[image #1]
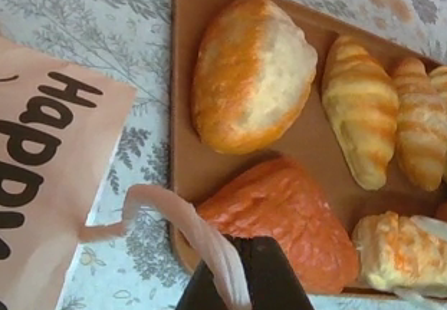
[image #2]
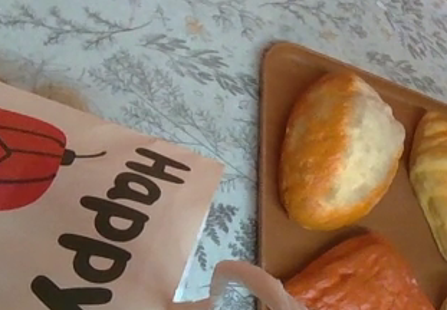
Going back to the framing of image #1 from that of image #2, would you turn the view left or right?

Right.

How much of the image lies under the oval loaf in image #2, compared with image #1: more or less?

Less.

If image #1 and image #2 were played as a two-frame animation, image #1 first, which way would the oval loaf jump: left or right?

Right.

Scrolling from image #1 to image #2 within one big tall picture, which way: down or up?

Up.

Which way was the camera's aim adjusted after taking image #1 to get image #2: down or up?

Up.

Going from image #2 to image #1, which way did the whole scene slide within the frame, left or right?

Left.

